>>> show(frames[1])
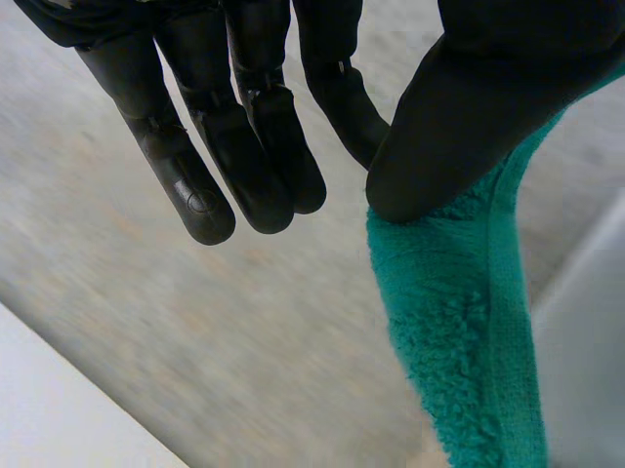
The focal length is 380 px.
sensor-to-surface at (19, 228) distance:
623 millimeters
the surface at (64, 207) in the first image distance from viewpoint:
623 millimeters
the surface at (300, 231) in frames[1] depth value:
614 millimeters
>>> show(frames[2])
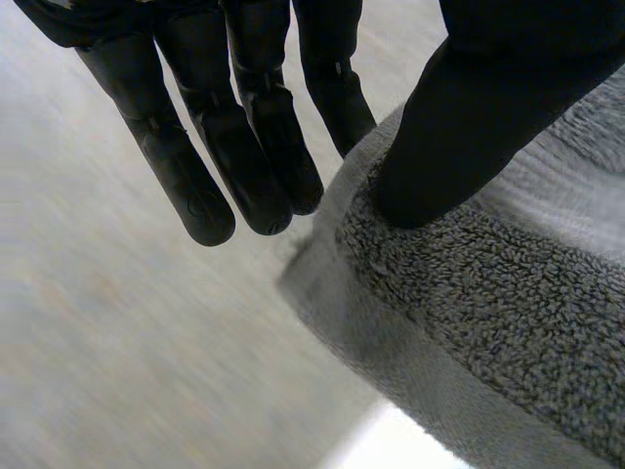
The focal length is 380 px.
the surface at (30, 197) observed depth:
524 millimeters
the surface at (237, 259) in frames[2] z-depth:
569 millimeters
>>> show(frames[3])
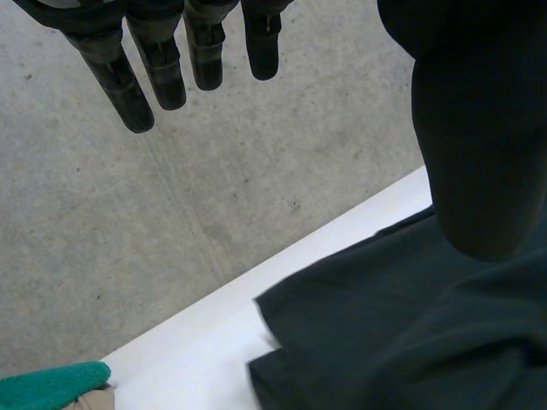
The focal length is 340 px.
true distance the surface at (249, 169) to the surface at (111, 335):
407 millimeters
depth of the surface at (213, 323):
514 millimeters
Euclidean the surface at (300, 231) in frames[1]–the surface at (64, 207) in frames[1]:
390 millimeters
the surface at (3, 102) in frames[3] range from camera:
560 millimeters
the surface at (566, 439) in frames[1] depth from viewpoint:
377 millimeters
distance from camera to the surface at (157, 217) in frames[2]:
554 millimeters
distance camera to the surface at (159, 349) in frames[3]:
513 millimeters
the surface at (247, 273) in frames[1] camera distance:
611 millimeters
